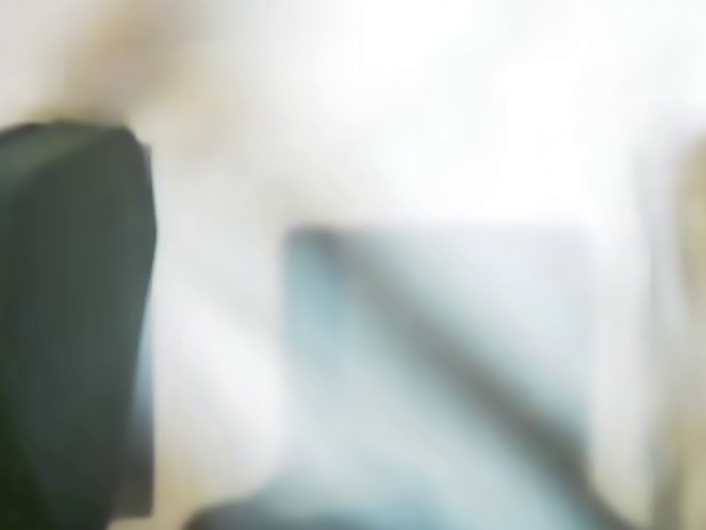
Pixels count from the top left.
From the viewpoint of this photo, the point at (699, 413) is 12 cm away.
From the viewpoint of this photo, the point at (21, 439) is 8 cm away.
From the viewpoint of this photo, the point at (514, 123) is 12 cm away.
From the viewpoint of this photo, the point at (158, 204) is 12 cm away.
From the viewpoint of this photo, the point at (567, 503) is 12 cm away.
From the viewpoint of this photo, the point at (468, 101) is 12 cm away.
